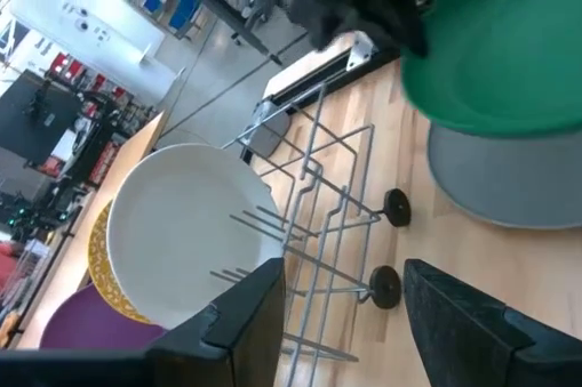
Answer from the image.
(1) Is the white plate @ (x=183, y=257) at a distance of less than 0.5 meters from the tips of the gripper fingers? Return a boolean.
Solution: true
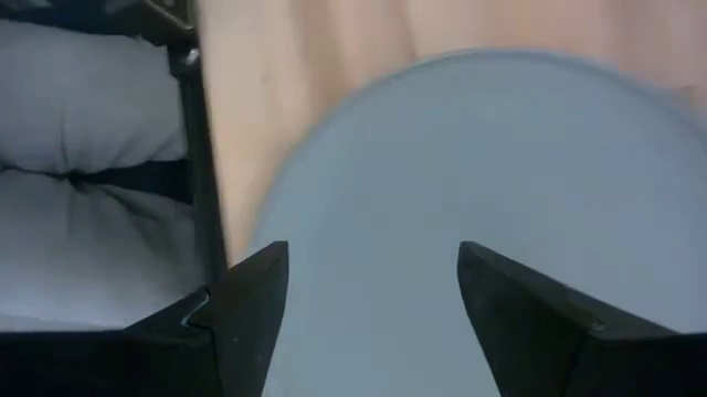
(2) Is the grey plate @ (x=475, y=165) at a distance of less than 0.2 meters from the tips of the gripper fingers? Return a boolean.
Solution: true
